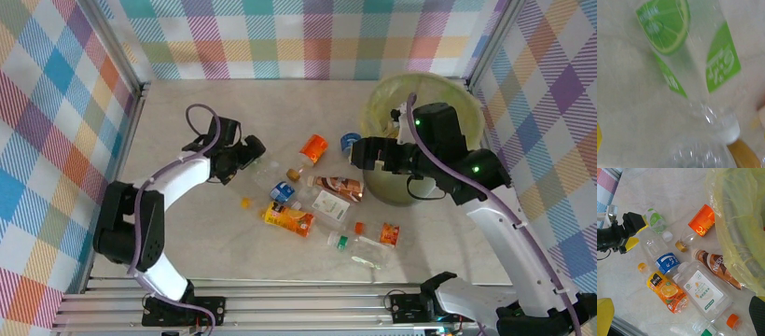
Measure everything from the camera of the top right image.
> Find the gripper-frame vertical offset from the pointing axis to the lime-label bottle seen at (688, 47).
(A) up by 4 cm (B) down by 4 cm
(A)
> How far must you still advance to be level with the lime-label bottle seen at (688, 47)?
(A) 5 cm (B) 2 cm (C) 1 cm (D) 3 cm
(D)
